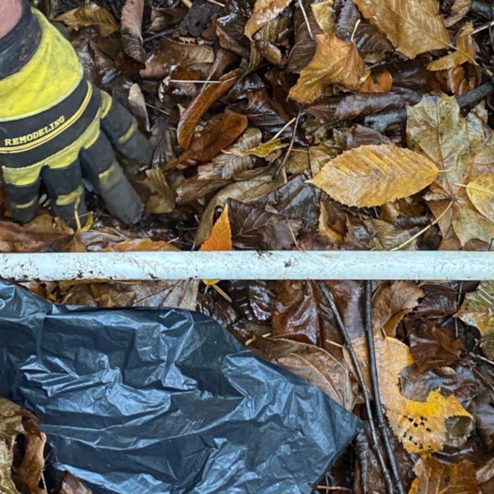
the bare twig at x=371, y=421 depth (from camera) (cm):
67.9
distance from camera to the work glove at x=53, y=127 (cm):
68.2
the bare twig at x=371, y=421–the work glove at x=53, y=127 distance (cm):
33.8
